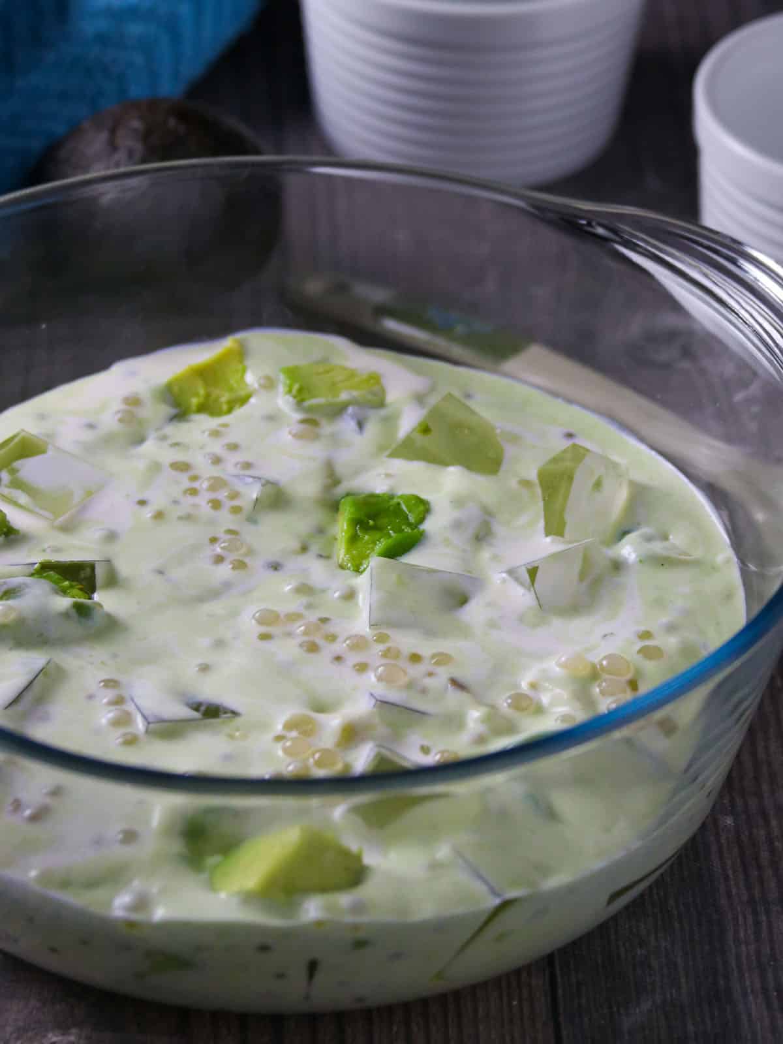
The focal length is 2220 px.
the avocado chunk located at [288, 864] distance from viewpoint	21 inches
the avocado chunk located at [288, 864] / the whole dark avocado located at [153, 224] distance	12 inches
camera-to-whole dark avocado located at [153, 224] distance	30 inches
